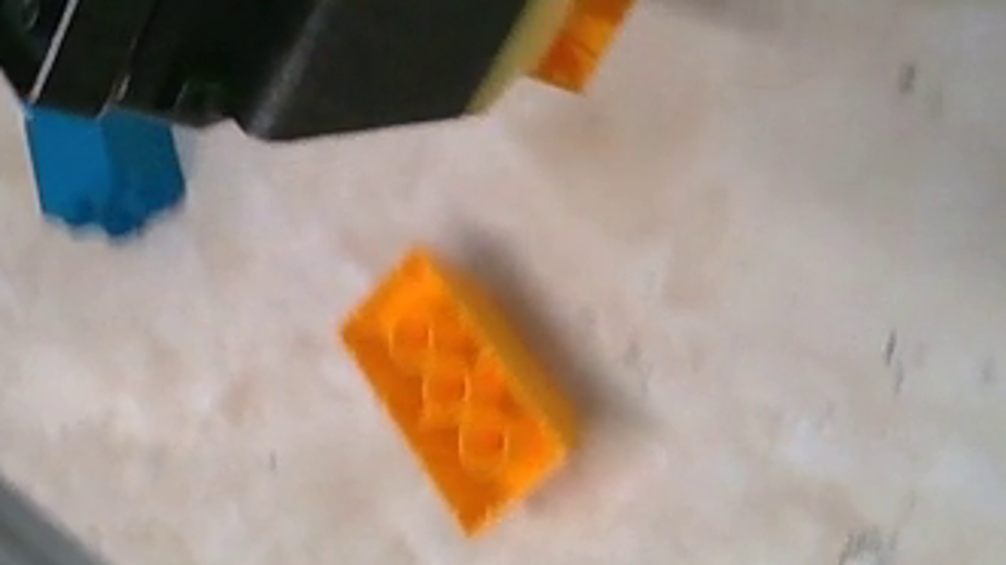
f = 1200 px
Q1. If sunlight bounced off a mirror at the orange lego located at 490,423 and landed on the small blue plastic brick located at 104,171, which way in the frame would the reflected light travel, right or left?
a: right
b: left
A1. b

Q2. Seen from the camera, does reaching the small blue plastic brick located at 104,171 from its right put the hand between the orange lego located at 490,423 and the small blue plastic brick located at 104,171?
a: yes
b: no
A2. a

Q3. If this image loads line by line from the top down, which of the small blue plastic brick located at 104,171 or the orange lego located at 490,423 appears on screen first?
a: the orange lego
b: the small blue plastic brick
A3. b

